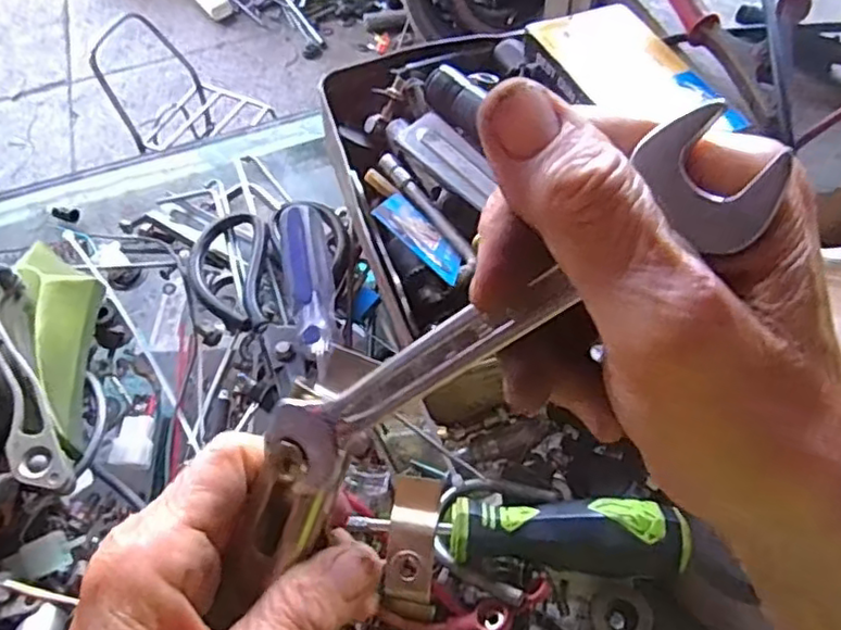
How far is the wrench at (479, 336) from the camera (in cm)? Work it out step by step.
Edges: (265, 442), (791, 149)
True size across the view: about 14.6 cm
Size in pixels = sqrt((791 - 265)^2 + (442 - 149)^2) = 602 px
Focal length: about 670 px
Distance = focal length * true size / size in pixels = 670 * 14.6 / 602 = 16.2 cm
